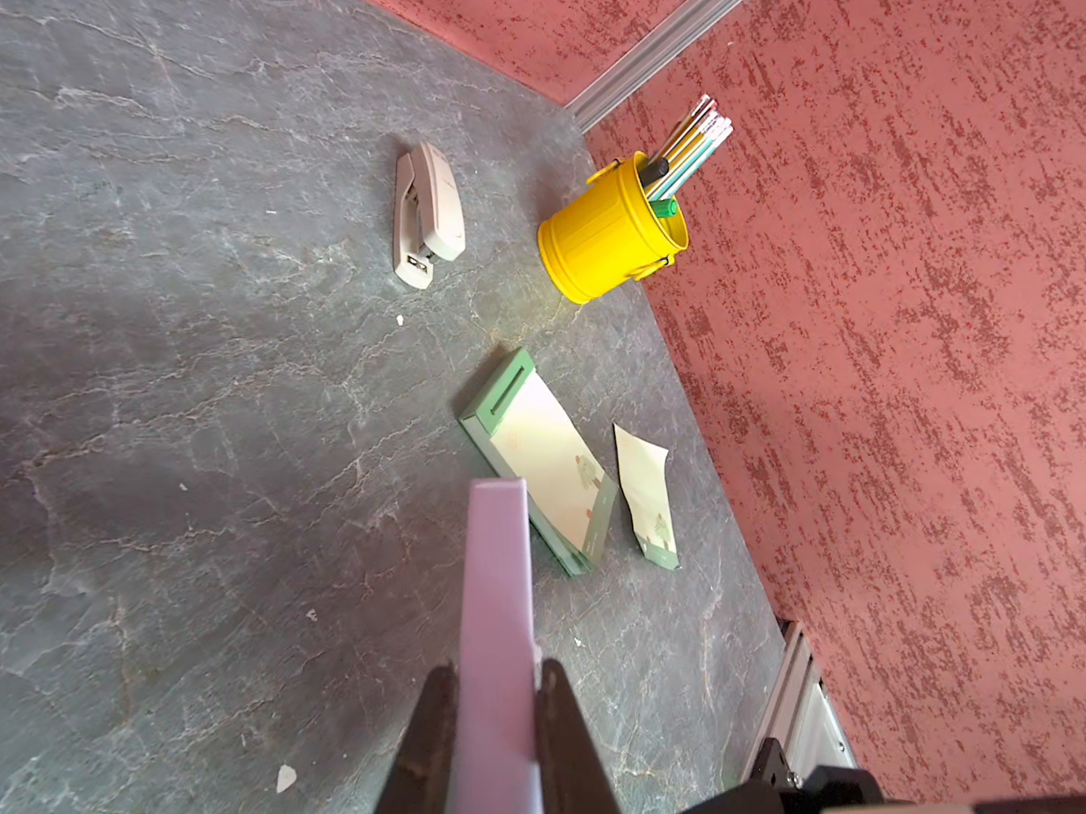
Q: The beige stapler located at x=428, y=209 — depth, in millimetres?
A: 362 mm.
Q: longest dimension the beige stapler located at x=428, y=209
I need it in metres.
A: 0.099 m.
